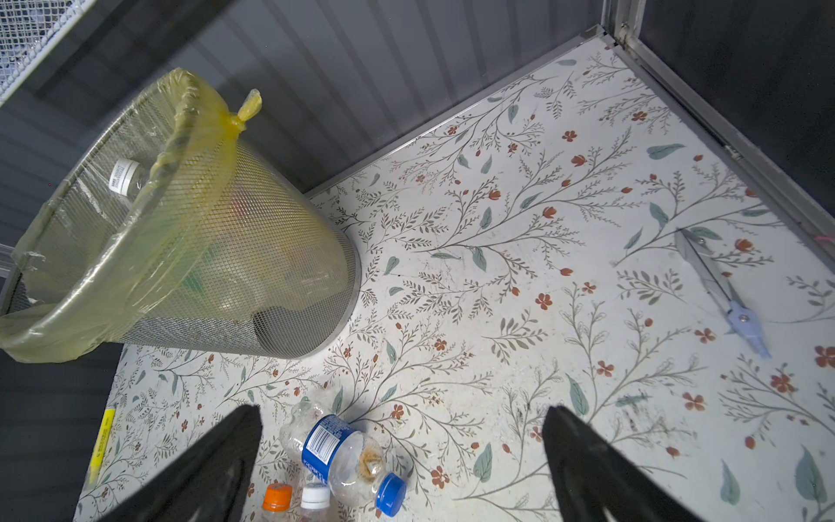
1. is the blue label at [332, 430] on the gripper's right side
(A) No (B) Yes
A
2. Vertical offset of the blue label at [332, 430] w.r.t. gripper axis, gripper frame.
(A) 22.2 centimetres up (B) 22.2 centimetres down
B
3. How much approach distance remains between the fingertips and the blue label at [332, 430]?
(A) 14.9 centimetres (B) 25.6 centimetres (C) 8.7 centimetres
A
